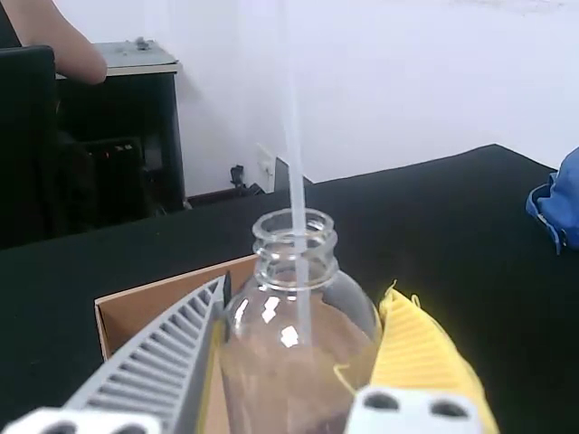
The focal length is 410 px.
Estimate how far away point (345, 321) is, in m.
0.107
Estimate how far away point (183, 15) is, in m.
1.581
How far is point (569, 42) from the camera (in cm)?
67.5
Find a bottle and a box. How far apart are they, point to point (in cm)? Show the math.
Bottle: pixel (294, 370), depth ≈ 10.2 cm
Box: pixel (123, 312), depth ≈ 32.8 cm
Difference across the image ≈ 13.3 cm
Depth difference = 32.8 - 10.2 = 22.6 cm
Distance = √(difference across the image² + depth difference²) = √(13.3² + 22.6²) = 26.2 cm
